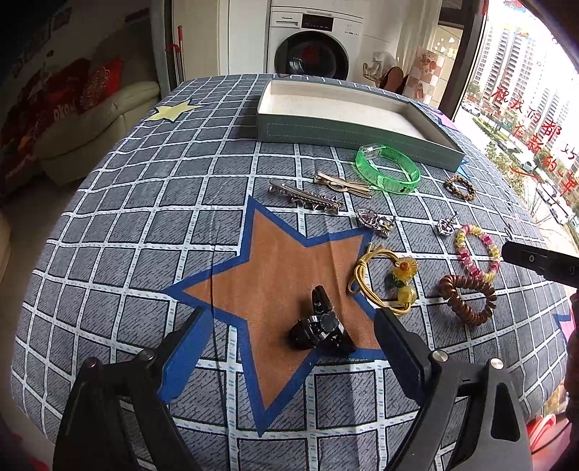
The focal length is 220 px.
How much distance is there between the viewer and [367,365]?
0.370 feet

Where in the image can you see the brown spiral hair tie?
(467, 299)

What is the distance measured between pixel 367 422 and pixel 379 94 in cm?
49.3

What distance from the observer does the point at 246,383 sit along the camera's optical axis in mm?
103

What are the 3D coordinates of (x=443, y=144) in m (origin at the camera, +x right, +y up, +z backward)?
(0.244, 0.167, -0.271)

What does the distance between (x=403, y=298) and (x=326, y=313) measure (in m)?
0.057

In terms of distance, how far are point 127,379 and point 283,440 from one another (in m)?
0.084

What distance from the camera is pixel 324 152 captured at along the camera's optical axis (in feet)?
0.765

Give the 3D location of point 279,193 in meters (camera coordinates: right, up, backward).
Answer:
(-0.010, 0.046, -0.185)

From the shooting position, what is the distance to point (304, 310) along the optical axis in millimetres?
131

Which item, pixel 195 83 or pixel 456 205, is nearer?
pixel 456 205

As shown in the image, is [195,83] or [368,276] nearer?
[368,276]

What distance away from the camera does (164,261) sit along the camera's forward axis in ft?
0.462

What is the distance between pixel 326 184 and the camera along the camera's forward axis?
0.197 m

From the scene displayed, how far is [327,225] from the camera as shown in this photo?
6.69 inches

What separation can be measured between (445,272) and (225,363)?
176 mm

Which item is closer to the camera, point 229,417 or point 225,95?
point 229,417

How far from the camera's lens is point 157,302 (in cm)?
12.4

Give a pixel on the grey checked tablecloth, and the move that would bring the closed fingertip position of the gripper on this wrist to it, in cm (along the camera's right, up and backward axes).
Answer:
[145, 203], offset (-13.4, 7.5, -4.0)
